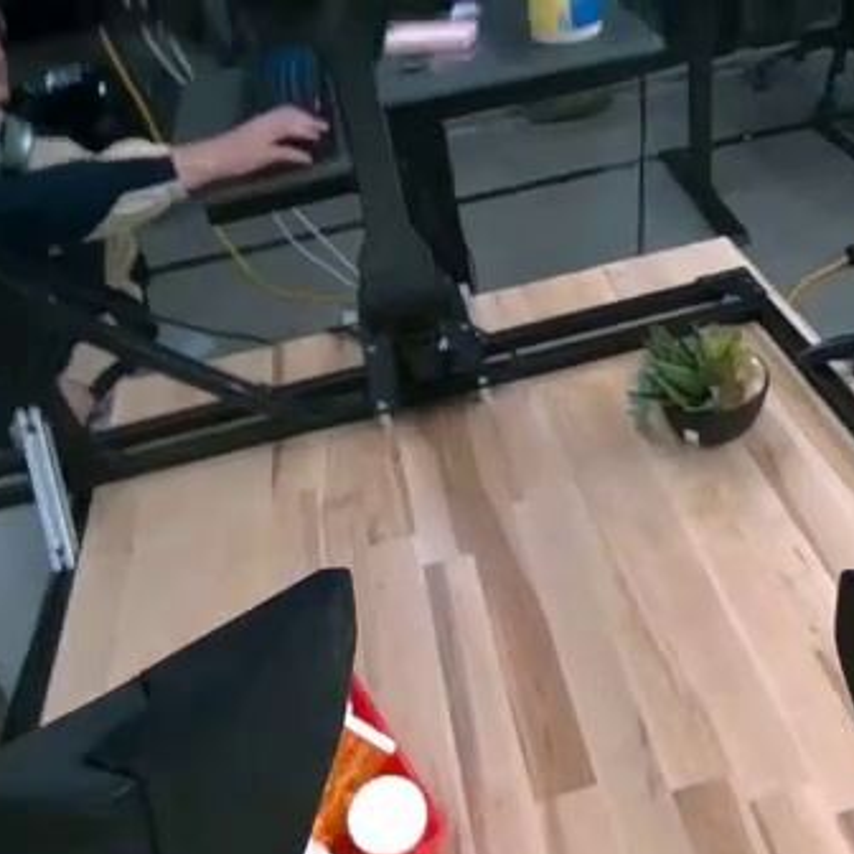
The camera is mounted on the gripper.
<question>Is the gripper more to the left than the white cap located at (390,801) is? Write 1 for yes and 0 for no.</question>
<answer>0</answer>
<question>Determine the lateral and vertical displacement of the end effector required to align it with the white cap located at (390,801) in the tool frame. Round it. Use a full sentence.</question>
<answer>Aligning the claw with the white cap located at (390,801) in the end effector's frame takes 9 centimeters to the left and 30 centimeters down.</answer>
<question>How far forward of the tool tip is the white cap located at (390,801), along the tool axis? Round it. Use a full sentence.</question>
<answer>The approach depth from the fingertips to the white cap located at (390,801) is about 28 centimeters.</answer>
